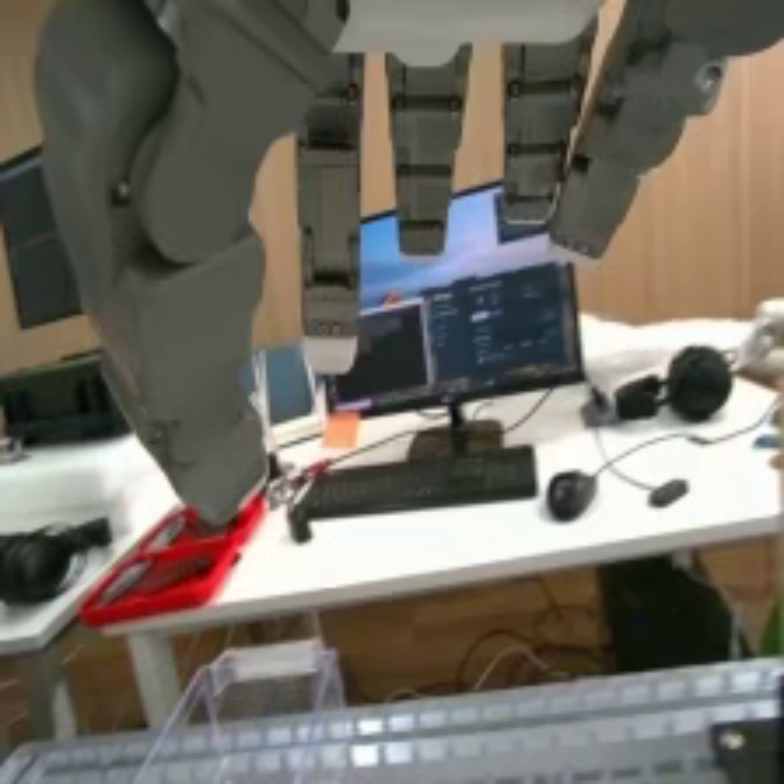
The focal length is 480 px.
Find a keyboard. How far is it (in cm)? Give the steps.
Position in the image: (495, 474)
Endpoints: (291, 511), (532, 465)
Apparent size = √((532 − 291)² + (511 − 465)²) = 245 px
True size ≈ 41.9 cm
Depth = focal length × true size ÷ apparent size = 480 × 41.9 ÷ 245 = 82.1 cm
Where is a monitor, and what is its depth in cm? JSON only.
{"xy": [495, 313], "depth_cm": 96.1}
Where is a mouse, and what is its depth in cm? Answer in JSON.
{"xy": [568, 495], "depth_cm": 69.4}
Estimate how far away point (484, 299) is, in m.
0.96
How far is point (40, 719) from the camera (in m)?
0.73
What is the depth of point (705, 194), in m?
2.26
